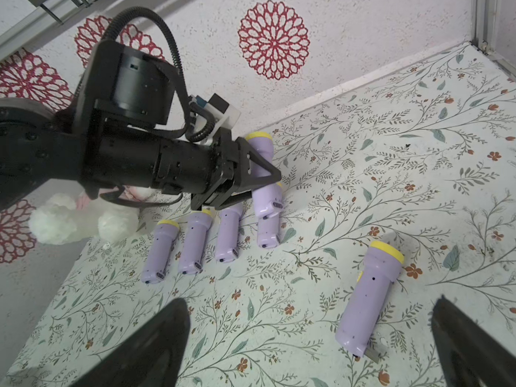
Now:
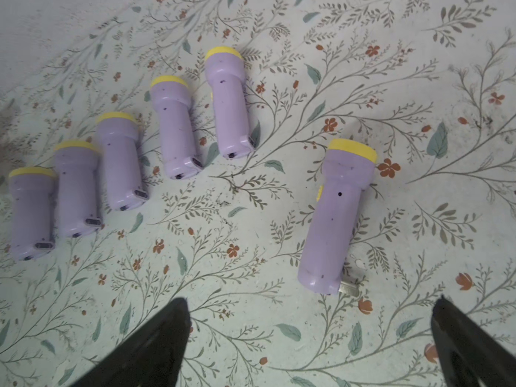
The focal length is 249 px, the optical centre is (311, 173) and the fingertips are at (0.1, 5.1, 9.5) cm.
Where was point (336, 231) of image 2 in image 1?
[368, 306]
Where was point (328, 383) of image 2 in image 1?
out of view
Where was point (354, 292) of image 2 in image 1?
[376, 363]
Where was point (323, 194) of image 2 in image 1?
[362, 277]
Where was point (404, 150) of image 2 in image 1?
[426, 260]
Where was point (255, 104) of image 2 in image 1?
[323, 207]
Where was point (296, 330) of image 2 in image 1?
[326, 386]
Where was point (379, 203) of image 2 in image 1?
[404, 296]
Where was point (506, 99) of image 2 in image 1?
[505, 238]
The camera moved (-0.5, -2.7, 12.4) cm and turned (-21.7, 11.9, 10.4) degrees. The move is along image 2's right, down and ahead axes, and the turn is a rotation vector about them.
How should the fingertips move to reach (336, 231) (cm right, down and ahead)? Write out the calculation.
Match in image 1: (368, 306)
Lens distortion: small, but non-square pixels can throw off triangulation
Depth ≈ 20.4 cm
Right of the camera ≈ 2.1 cm
Down from the camera ≈ 4.4 cm
Offset = (right, down, depth) - fingertips = (2.1, 4.4, 20.4) - (0.1, 5.1, 9.5) = (2.0, -0.7, 10.9) cm
Would the fingertips close on that exact spot? no
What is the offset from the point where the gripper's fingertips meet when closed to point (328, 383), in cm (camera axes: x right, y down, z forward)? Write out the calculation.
Match in image 1: out of view, so can't triangulate
Depth ≈ 20.9 cm
Right of the camera ≈ 1.4 cm
Down from the camera ≈ 16.5 cm
Offset = (right, down, depth) - fingertips = (1.4, 16.5, 20.9) - (0.1, 5.1, 9.5) = (1.3, 11.4, 11.4) cm
Would the fingertips close on that exact spot? no
